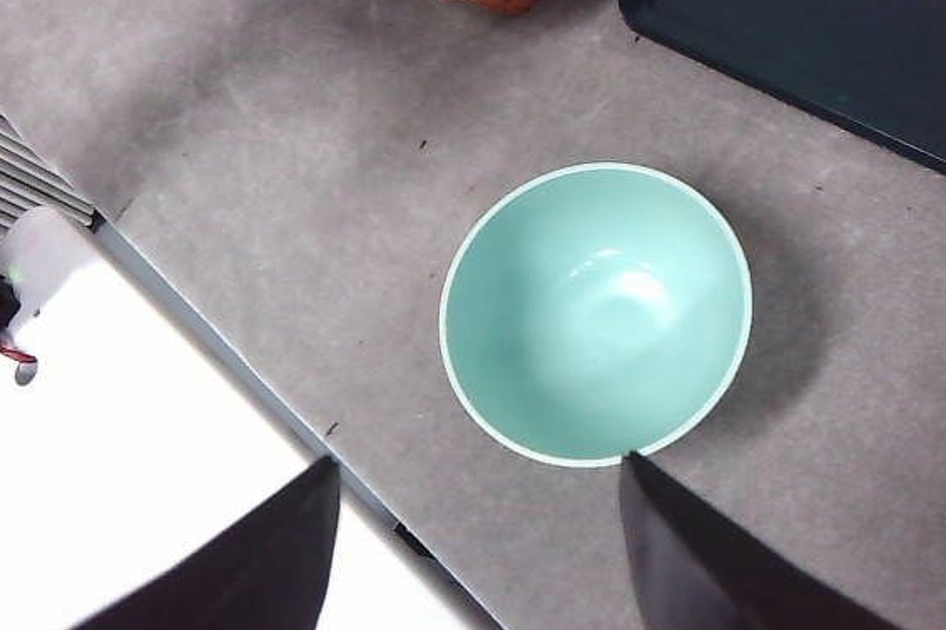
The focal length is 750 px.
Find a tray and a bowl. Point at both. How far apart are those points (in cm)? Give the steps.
Tray: at (831, 17), depth ≈ 33.6 cm
Bowl: at (597, 309), depth ≈ 33.6 cm
Offset in the image plane ≈ 16.6 cm
Depth offset = 33.6 − 33.6 = 0.0 cm
Distance = √(offset in the image plane² + depth offset²) = √(16.6² + 0.0²) = 16.6 cm
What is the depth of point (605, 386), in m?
0.32
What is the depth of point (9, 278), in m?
0.51
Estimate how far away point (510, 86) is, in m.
0.40
